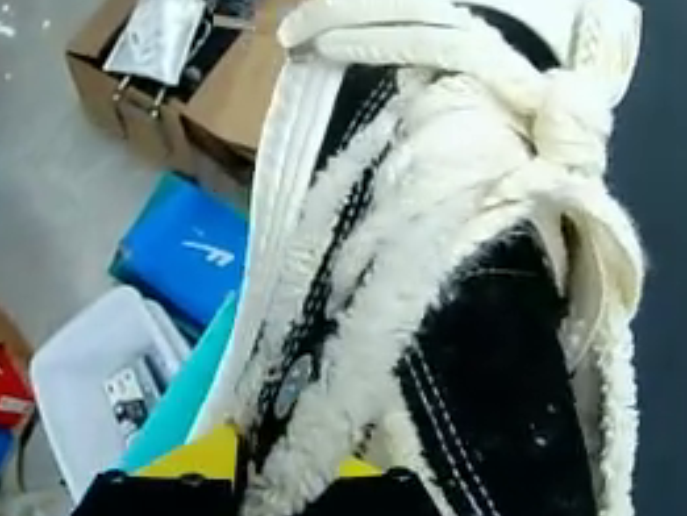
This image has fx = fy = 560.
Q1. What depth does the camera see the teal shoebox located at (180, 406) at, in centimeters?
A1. ~29.8 centimeters

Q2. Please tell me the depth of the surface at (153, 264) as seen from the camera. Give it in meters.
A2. ~1.123 meters

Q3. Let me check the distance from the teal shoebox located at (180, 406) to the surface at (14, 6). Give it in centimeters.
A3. ~240.6 centimeters

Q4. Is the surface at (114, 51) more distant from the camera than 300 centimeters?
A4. no

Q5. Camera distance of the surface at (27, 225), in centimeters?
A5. ~152.5 centimeters

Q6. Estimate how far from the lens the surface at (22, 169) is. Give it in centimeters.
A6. ~160.2 centimeters

